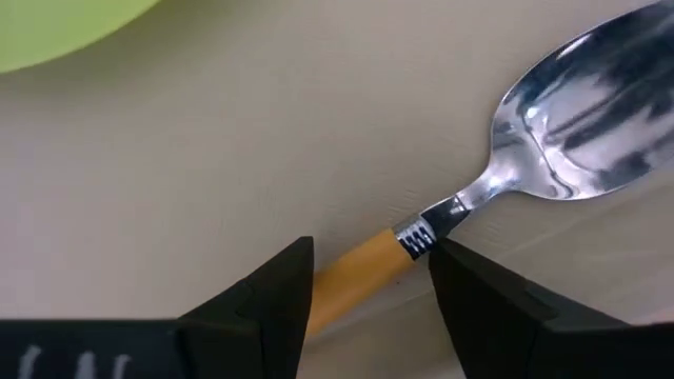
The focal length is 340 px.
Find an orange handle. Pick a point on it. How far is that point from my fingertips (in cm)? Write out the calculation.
Where the fingertips would meet: pixel (372, 248), depth ≈ 10.9 cm
Orange handle: pixel (363, 267), depth ≈ 10.2 cm
Ahead = object depth − fingertip depth = 10.2 − 10.9 = -0.7 cm
Right of the fingertips ≈ -0.3 cm
Down from the fingertips ≈ 0.5 cm
Total distance = √(ahead² + right² + down²) = √((-0.7)² + (-0.3)² + 0.5²) = 0.9 cm
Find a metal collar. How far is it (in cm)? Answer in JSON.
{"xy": [416, 239], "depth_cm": 10.0}
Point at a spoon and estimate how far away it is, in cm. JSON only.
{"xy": [569, 105], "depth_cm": 9.9}
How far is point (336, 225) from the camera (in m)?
0.11
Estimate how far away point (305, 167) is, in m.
0.11
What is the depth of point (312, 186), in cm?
11.1
